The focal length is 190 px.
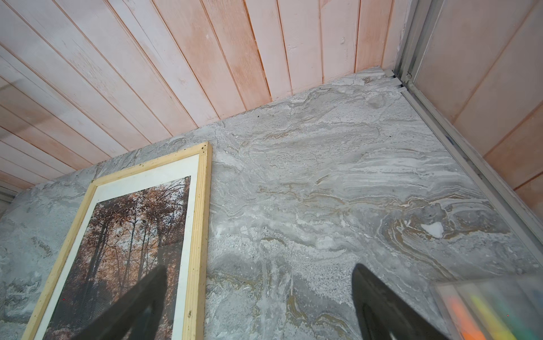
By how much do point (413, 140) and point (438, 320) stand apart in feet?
0.72

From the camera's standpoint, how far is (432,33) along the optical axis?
13.00 inches

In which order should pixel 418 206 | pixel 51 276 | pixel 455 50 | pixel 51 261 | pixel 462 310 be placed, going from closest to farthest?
1. pixel 462 310
2. pixel 418 206
3. pixel 455 50
4. pixel 51 276
5. pixel 51 261

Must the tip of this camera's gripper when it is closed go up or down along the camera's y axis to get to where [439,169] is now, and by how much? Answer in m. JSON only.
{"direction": "up", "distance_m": 0.047}

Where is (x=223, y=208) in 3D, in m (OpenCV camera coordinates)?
(-0.063, 0.071, 0.344)

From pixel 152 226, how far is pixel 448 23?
600mm

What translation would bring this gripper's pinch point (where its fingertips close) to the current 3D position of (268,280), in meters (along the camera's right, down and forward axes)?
(0.015, 0.097, 0.169)

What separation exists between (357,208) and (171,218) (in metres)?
0.32

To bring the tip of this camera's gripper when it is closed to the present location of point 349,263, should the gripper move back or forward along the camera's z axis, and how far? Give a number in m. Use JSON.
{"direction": "forward", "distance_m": 0.149}

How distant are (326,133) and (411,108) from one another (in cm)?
14.3

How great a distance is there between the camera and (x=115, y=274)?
1.098 ft

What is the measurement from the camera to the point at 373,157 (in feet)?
0.99

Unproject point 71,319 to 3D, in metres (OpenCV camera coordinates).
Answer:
(-0.313, 0.240, 0.318)

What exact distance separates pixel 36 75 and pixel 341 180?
23.92 inches

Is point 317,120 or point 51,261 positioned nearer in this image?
point 317,120

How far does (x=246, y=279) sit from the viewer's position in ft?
0.90

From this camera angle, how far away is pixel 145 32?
0.34 metres

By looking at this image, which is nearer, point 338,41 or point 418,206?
point 418,206

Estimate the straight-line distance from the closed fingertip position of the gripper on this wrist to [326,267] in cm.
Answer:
19.4

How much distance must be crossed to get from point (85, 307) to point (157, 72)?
1.377 feet

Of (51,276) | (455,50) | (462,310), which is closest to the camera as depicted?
(462,310)

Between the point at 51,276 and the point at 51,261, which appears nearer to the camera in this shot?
the point at 51,276

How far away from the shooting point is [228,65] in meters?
0.39

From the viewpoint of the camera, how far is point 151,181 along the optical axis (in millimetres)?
425

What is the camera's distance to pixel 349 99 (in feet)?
1.24

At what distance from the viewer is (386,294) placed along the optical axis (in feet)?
0.23

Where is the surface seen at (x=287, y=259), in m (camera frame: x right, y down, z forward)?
(0.041, 0.123, 0.268)
